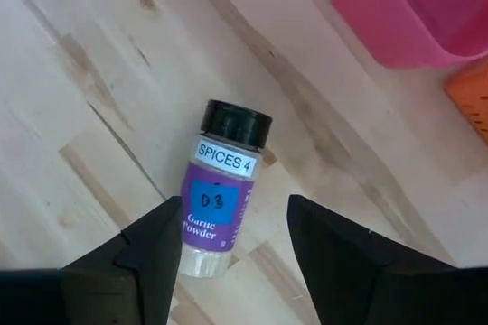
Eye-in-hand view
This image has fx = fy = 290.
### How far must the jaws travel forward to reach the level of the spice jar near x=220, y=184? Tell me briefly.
About 6.5 centimetres, forward only.

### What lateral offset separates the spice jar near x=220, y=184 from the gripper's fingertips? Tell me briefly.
It's 0.7 centimetres to the left.

